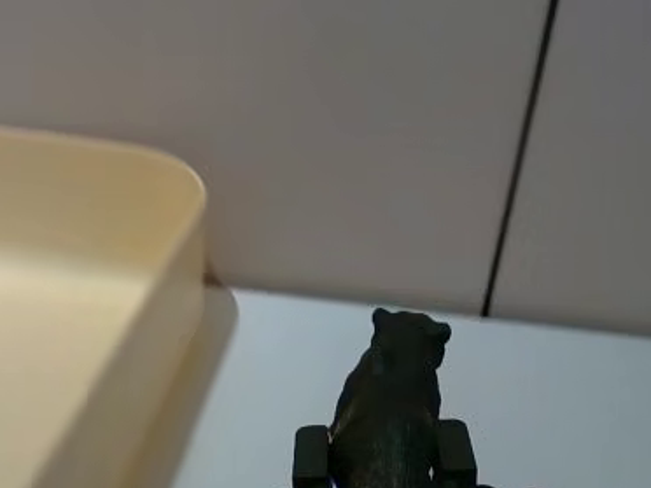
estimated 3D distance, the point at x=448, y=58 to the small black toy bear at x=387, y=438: 22 cm.
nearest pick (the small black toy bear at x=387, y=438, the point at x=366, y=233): The small black toy bear at x=387, y=438.
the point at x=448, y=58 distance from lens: 32 cm.
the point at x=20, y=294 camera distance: 38 cm.
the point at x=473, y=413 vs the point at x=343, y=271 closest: The point at x=473, y=413.
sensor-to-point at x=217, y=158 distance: 37 cm.
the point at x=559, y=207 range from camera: 36 cm.
